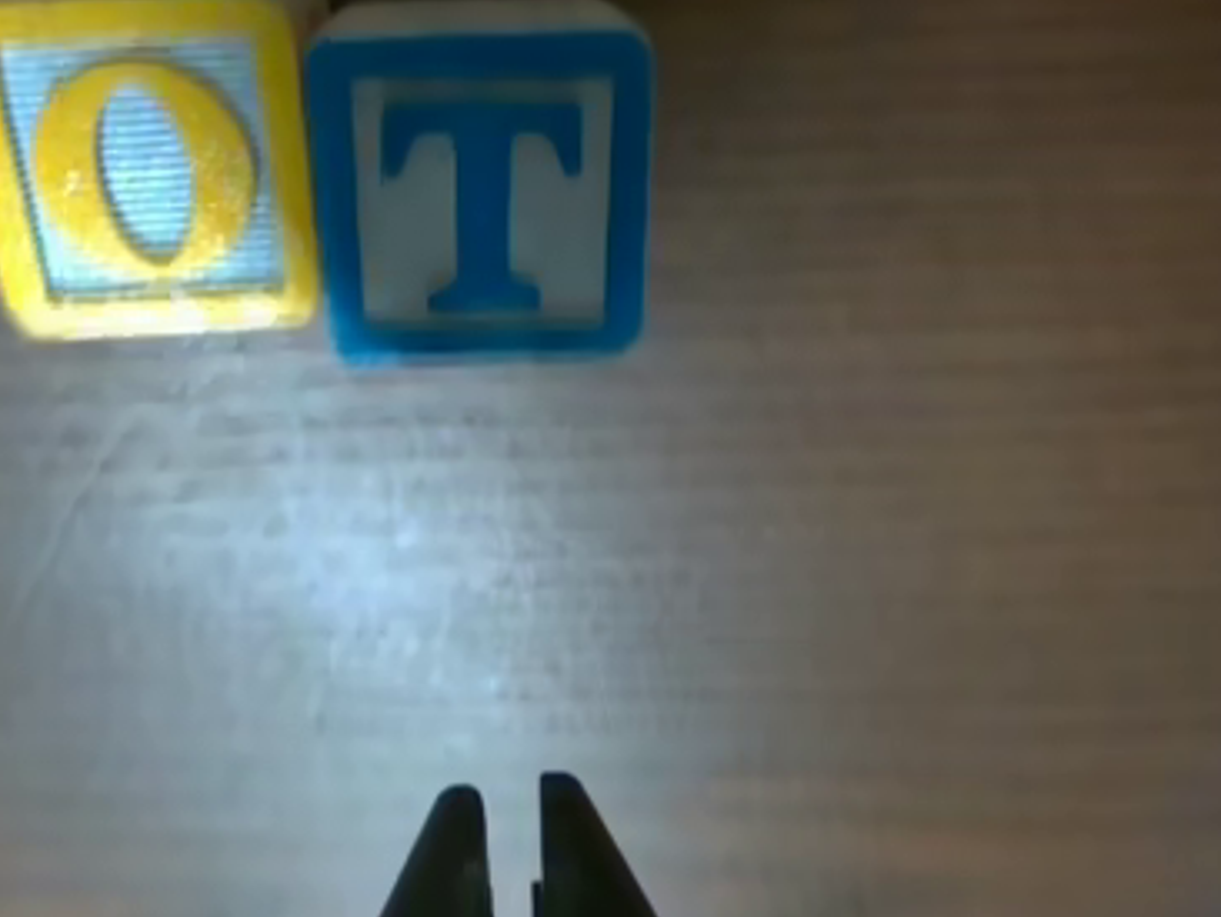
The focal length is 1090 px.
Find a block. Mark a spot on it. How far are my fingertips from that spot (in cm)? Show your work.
Where the fingertips would meet: at (477, 876), depth: about 9.5 cm
Block: at (478, 98), depth: about 9.3 cm
Forward = object depth - fingertip depth = 9.3 - 9.5 = -0.2 cm
Right of the fingertips: about 0.0 cm
Down from the fingertips: about -6.8 cm
Distance = sqrt(forward^2 + right^2 + down^2) = sqrt((-0.2)^2 + 0.0^2 + (-6.8)^2) = 6.8 cm
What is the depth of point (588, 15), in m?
0.102
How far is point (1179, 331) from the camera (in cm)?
13.7
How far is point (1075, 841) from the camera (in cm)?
17.9
